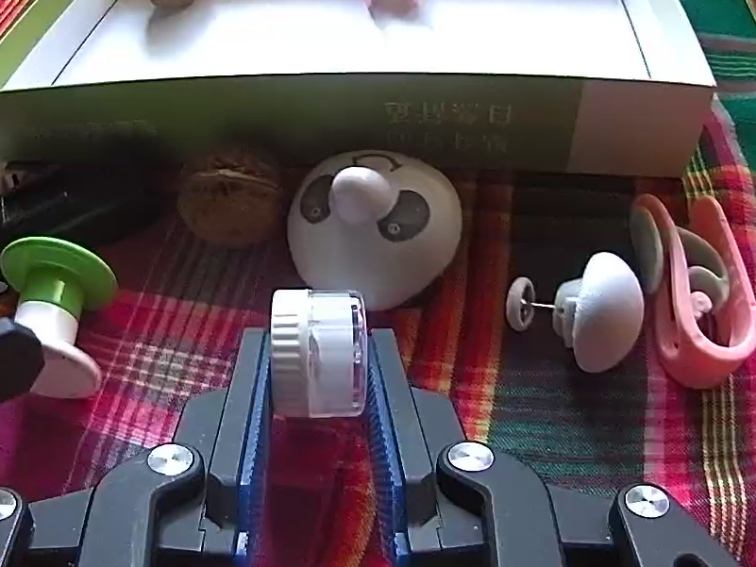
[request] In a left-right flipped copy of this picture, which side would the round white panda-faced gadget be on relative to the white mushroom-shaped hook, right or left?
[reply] right
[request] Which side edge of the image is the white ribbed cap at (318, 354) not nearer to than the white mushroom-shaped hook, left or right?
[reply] right
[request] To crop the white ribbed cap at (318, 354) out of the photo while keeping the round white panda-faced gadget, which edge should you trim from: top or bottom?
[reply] bottom
